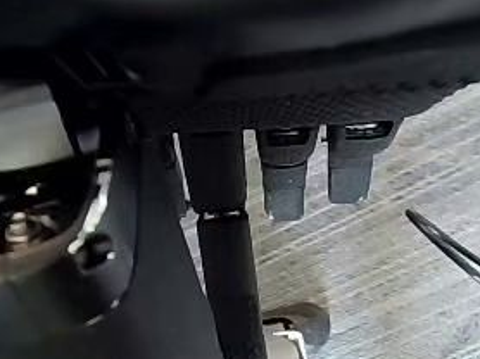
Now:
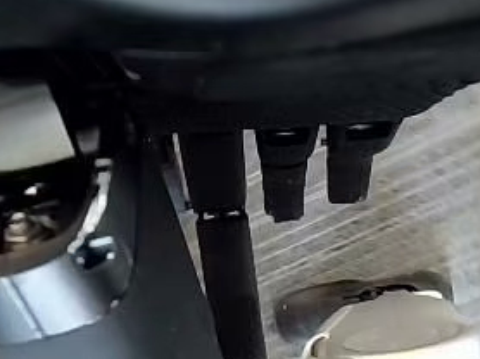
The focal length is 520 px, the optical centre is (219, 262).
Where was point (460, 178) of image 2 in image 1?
[334, 212]
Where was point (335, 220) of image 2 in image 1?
hidden
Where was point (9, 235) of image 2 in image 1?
on the gripper
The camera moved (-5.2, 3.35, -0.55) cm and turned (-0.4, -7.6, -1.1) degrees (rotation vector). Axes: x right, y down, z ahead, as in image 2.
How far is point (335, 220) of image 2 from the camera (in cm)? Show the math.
Same point in image 1: hidden, so can't triangulate
Depth ≈ 61.0 cm
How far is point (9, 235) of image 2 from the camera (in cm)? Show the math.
Same point in image 1: it moves with the camera, so can't triangulate
Depth ≈ 6.4 cm
